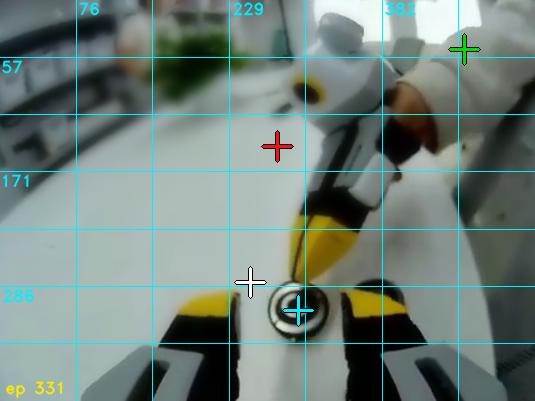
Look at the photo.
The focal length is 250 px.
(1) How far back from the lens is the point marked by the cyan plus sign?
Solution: Roughly 160 millimetres from the viewpoint.
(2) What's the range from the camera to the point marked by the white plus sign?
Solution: Roughly 213 millimetres from the viewpoint.
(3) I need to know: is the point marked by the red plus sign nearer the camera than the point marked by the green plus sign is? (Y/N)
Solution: N
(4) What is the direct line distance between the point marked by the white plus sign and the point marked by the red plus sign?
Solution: My estimate is 290 millimetres.
